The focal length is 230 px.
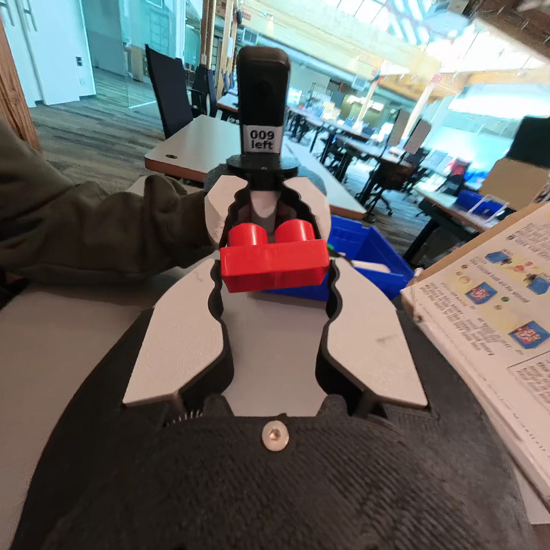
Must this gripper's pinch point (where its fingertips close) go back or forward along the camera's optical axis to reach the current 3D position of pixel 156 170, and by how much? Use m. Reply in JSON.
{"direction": "forward", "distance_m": 0.544}

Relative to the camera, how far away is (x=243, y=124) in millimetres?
221

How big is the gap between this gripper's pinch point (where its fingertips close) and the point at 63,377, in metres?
0.27

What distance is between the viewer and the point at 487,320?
0.922 ft

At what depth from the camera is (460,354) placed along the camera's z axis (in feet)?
0.91

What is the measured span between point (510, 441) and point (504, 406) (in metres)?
0.03

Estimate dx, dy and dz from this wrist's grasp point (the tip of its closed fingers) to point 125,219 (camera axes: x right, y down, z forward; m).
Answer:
(-0.194, -0.064, 0.153)

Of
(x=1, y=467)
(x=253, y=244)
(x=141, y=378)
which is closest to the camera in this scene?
(x=141, y=378)

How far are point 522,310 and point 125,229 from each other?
1.603 feet

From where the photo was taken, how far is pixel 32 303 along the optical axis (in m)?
0.29

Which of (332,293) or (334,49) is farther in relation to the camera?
(334,49)

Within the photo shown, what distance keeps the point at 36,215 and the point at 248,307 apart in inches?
11.66

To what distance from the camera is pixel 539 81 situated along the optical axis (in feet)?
14.41

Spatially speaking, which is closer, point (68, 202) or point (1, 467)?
point (1, 467)

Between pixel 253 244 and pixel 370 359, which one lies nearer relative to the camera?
pixel 370 359

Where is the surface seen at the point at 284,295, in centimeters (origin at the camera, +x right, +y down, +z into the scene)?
(1.7, 4.0, 44.4)

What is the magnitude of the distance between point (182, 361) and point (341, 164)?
434.6cm

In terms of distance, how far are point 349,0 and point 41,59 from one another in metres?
5.20

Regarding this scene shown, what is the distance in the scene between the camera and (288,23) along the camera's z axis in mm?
4661

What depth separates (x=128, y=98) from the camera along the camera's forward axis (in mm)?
4231

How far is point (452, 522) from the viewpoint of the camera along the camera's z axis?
0.04m

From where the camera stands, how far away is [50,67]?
3.09 metres

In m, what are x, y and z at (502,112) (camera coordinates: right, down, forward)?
(4.598, -3.287, 4.674)

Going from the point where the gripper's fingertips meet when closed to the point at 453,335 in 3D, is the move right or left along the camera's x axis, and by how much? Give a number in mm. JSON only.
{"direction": "right", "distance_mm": 226}

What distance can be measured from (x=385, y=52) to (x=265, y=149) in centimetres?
679.3

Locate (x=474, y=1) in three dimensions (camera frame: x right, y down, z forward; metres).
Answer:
(3.005, -4.114, 3.475)

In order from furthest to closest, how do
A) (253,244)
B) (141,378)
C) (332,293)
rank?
1. (253,244)
2. (332,293)
3. (141,378)
